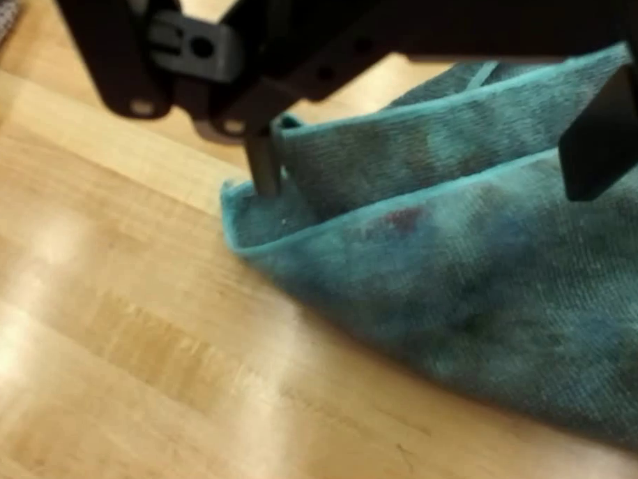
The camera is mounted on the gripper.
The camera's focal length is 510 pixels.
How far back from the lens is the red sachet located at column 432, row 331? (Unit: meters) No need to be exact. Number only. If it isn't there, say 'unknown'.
unknown
How far is the crumpled teal cloth located at column 510, row 285 from where the picture was taken? (Unit: meters) No need to be exact. Number only. If it isn't there, say 'unknown'.
0.18
Is the spot at column 459, row 142 more distant from the camera than 0.1 m? Return a boolean.
true
How far is the spot at column 459, row 227 from me, looking through this camera? (Unit: meters) No need to be exact. Number only.
0.18
